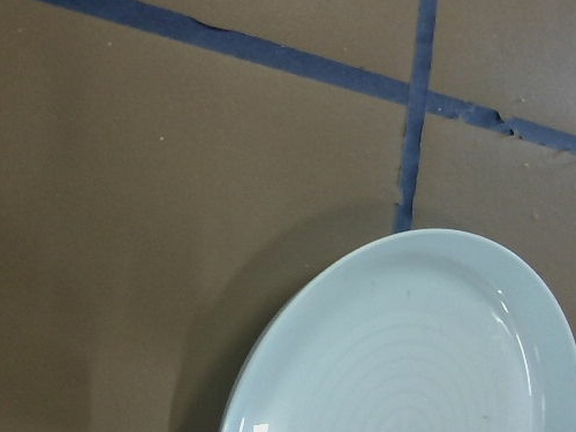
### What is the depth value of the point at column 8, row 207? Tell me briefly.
Roughly 6.4 inches.

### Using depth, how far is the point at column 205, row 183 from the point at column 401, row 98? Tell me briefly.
~3.8 inches

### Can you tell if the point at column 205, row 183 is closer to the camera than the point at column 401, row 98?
yes

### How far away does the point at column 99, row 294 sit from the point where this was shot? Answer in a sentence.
Its depth is about 6.9 inches.

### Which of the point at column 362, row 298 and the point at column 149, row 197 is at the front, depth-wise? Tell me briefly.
Looks like the point at column 149, row 197.

